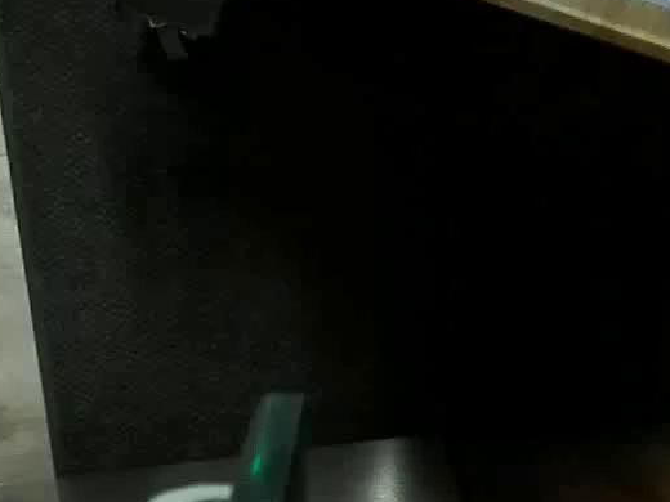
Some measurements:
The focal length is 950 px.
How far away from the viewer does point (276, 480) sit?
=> Roughly 0.13 m.
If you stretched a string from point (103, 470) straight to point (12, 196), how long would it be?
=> They're about 0.39 m apart.
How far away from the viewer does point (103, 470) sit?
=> Approximately 1.29 m.
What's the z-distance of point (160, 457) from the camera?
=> 1.29 m, roughly.
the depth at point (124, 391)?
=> About 1.29 m.
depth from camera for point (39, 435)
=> Around 1.29 m.
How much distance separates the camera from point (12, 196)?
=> Roughly 1.30 m.
